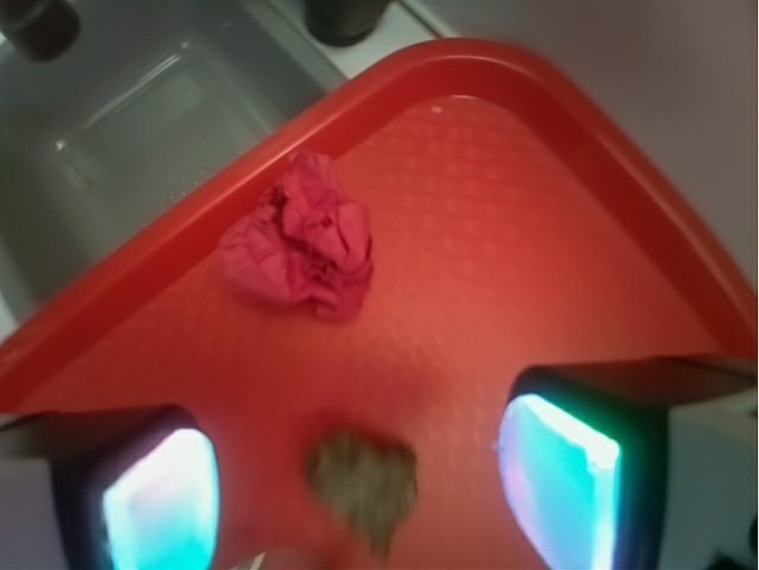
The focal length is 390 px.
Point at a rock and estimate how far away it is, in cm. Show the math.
Position in the image: (365, 482)
Edge pixels: (328, 438), (407, 516)
Span in pixels = √((407 - 328)² + (516 - 438)²) = 111 px
True span ≈ 3.1 cm
Depth = focal length × true span / span in pixels = 390 × 3.1 / 111 = 10.9 cm
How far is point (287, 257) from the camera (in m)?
0.119
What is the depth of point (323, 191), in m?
0.112
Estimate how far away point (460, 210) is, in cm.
15.2
